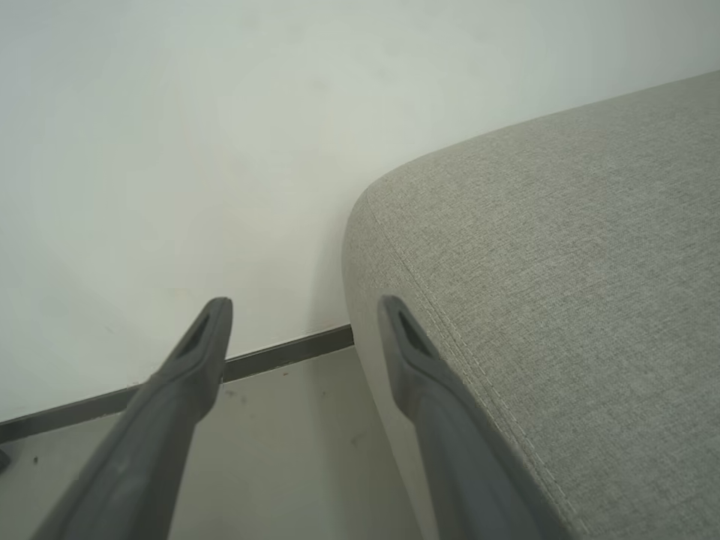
Is the spot at (412, 28) in front of the spot at (467, 122), as seen from the camera? Return a boolean.
True
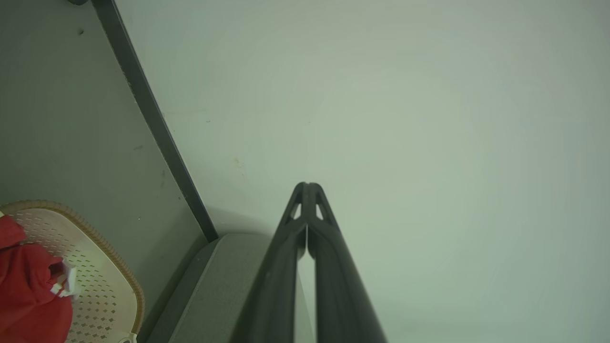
Is the basket at (102, 267) in front of the spot at (175, 252), as seen from the camera? Return a boolean.
True
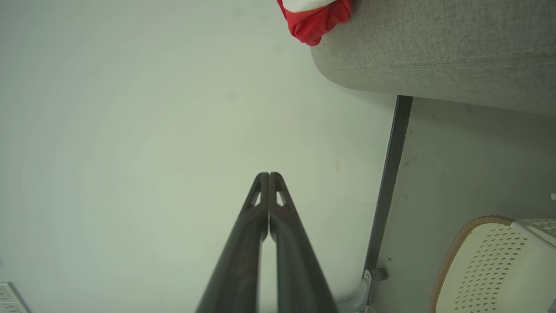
Is the basket at (491, 269) in front of the clothing at (314, 19), as seen from the camera? Return a boolean.
False
